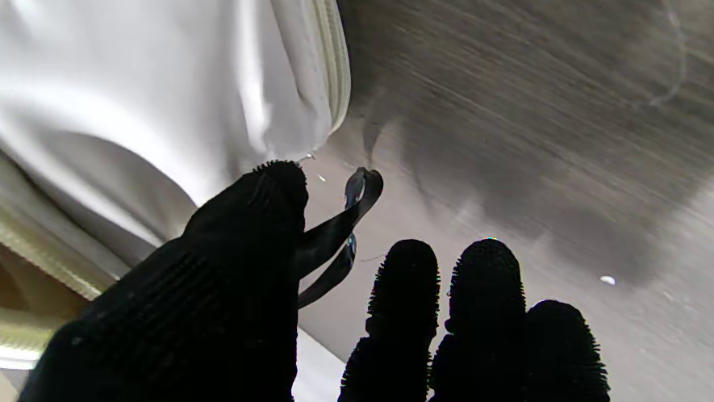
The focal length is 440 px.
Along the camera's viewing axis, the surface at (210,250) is 74 millimetres out.
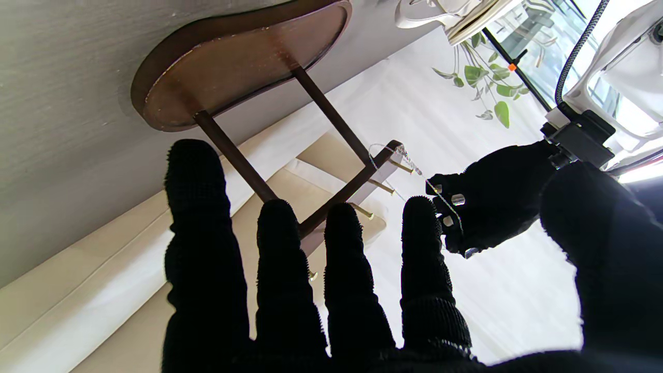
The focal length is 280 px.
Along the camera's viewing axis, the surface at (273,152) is 512 millimetres out.
